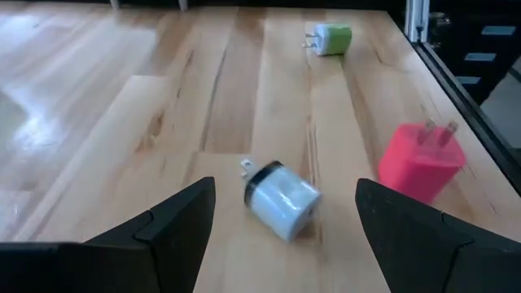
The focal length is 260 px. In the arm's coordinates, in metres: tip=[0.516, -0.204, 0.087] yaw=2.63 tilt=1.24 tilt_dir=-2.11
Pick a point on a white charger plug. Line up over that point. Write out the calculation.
White charger plug: pixel (280, 195)
Going straight down, the gripper lands at: (273, 261)
Gap right in the picture ≈ 0.002 m
Gap up in the picture ≈ 0.019 m
Picture right, in the arm's axes = (cos(yaw), sin(yaw)) = (cos(2.63), sin(2.63)) = (-0.872, 0.490)
Picture up, in the arm's axes = (-sin(yaw), cos(yaw)) = (-0.490, -0.872)
Move = gap right * picture right + gap up * picture up = 0.002 * (-0.872, 0.490) + 0.019 * (-0.490, -0.872) = (-0.011, -0.016) m
New position = tip + move = (0.516, -0.204) + (-0.011, -0.016) = (0.505, -0.220) m
Distance to move = sqrt((-0.011)^2 + (-0.016)^2) = 0.019 m
Lined up before the move (within 0.02 m)? 0.019 < 0.02, so yes
